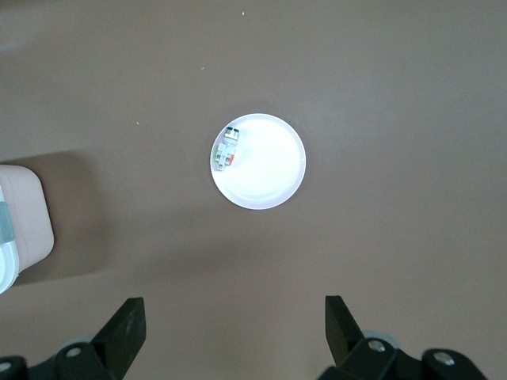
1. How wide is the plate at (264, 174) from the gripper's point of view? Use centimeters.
18
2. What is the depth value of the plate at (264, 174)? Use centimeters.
61
